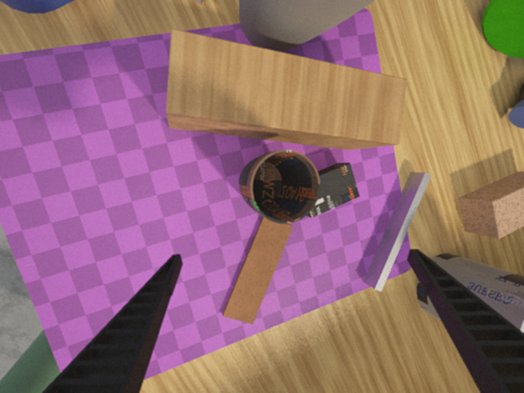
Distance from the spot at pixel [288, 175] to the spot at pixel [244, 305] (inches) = 5.0
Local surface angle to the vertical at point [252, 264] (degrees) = 90
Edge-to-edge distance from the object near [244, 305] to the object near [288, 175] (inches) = 0.3
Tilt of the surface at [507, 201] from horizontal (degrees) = 1
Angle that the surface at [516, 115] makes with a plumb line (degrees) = 0
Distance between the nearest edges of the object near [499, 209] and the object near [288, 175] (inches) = 8.3
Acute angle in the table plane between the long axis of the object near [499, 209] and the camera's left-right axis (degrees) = 18
